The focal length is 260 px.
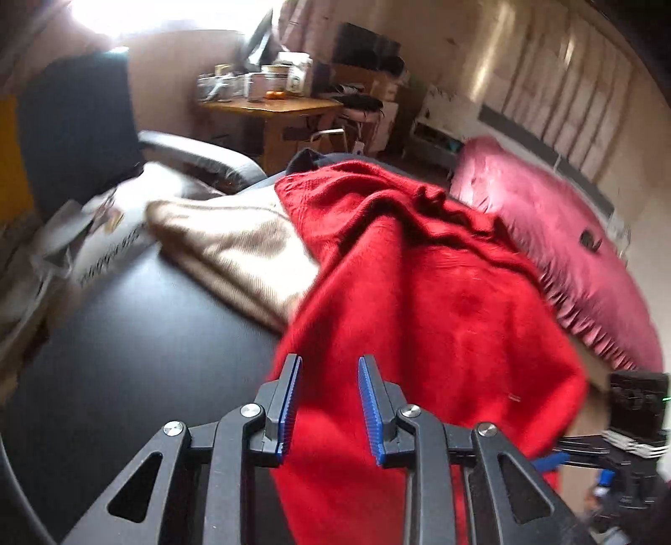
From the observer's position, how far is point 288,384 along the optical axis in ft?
0.294

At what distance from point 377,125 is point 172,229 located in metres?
1.715

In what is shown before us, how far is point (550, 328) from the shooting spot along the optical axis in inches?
7.52

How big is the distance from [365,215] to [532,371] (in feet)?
0.702

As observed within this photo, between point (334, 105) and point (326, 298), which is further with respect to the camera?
point (334, 105)

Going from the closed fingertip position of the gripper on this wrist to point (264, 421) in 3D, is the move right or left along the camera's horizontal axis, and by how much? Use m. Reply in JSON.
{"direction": "left", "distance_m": 0.021}

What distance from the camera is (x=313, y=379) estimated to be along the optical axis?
0.552ft

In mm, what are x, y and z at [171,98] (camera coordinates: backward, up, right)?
(-670, 780, -644)

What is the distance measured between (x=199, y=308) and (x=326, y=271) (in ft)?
0.461

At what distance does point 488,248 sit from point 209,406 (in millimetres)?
330

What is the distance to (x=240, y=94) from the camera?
2.566 ft

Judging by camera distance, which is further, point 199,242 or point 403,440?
point 199,242

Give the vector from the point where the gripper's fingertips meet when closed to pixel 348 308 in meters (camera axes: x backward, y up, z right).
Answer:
(-0.048, 0.022, 0.013)

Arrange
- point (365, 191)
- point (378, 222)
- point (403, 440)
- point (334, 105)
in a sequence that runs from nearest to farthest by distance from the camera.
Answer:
point (403, 440) → point (378, 222) → point (365, 191) → point (334, 105)

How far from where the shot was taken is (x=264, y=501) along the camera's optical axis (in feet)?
0.472

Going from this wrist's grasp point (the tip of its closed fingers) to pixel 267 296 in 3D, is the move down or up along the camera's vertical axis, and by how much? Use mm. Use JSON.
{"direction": "up", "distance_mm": 30}

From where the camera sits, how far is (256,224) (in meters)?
0.267

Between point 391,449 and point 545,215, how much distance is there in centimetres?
111.3

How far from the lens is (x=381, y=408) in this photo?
7.7 centimetres

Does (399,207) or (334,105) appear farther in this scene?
(334,105)

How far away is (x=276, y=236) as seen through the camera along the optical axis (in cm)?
26.5

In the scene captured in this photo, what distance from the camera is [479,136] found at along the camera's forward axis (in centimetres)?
179.0

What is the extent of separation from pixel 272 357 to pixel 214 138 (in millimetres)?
1169

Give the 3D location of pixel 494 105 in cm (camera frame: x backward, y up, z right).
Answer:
(-158.0, 174.6, 155.1)

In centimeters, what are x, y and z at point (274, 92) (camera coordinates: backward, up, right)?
(-82.5, 82.8, -23.7)

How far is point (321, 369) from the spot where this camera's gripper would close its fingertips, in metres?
0.044

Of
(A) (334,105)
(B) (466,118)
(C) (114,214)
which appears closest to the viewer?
(C) (114,214)
